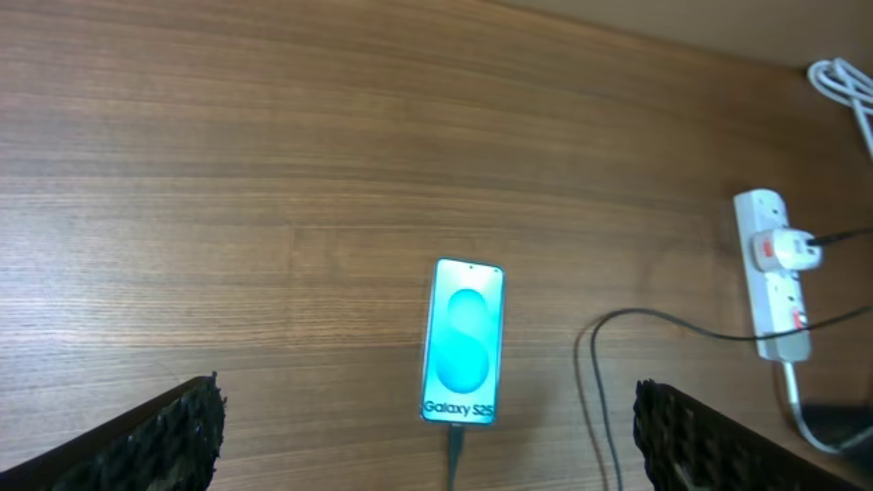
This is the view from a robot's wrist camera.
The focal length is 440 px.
How far past the fingertips, in the pointing direction, is the phone, in cm? A rough figure will do. Leave out the unit.
Answer: 27
Relative to my fingertips, how far to the side is the phone, in cm? A rough figure will do. Leave out the unit. Use signs: + is right.
Answer: +3
